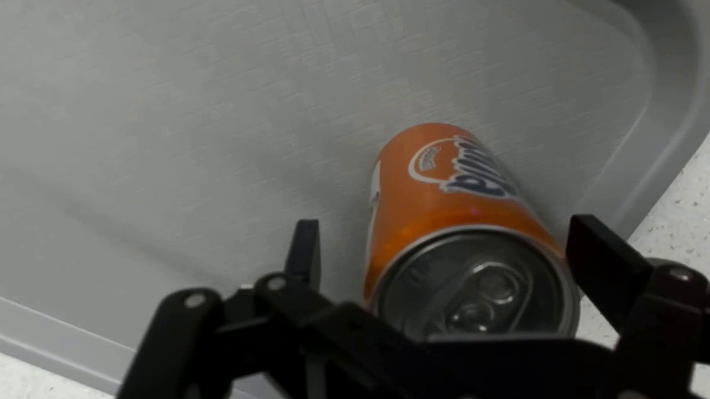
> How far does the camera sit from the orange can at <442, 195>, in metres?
0.137
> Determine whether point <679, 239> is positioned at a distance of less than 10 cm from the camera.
no
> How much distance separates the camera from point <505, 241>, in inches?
5.0
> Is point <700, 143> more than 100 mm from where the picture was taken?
yes
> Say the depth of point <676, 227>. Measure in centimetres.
21.9
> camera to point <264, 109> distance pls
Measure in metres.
0.209
